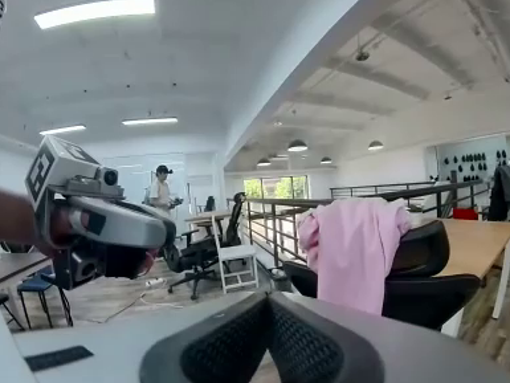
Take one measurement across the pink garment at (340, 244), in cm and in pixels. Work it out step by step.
Actual span ≈ 15.2 cm
Edge pixels: (298, 232), (392, 259)
Apparent span = √((392 − 298)² + (259 − 232)²) = 98 px
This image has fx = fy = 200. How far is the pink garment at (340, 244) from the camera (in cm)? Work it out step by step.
Depth = focal length × actual span ÷ apparent span = 200 × 15.2 ÷ 98 = 31.0 cm
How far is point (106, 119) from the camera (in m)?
4.643
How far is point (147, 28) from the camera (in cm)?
236.4
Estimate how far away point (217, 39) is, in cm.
296.9
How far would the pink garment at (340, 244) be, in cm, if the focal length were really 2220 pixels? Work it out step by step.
Depth = focal length × actual span ÷ apparent span = 2220 × 15.2 ÷ 98 = 344.3 cm
